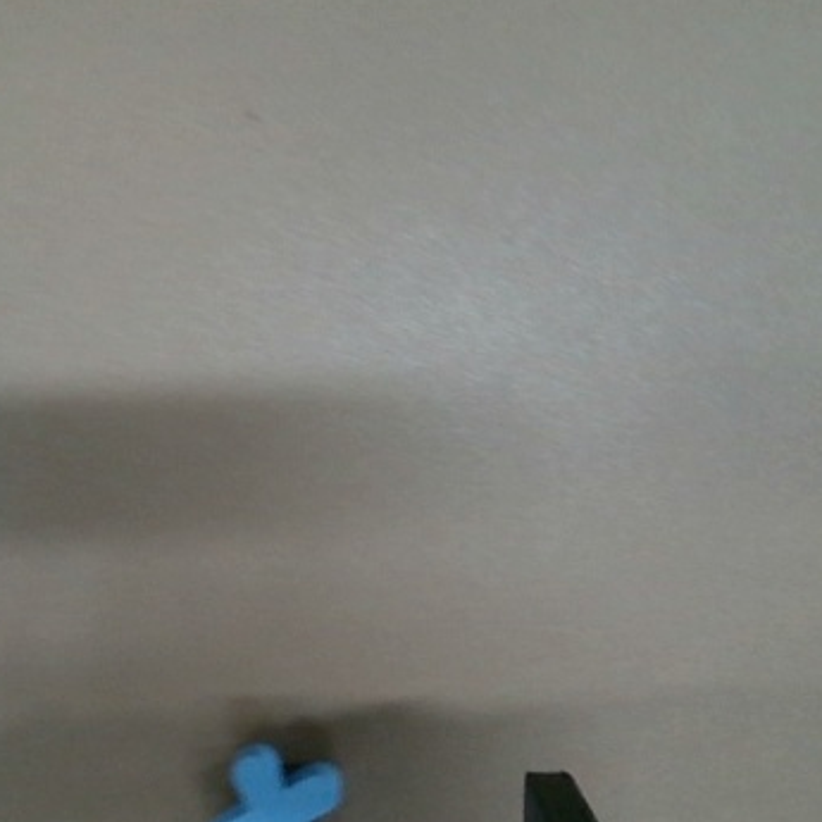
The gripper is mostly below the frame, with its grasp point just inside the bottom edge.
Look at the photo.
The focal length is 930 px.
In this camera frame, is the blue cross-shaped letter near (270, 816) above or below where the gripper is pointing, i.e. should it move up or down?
down
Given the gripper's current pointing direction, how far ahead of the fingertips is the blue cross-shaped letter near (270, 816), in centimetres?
about 2 cm
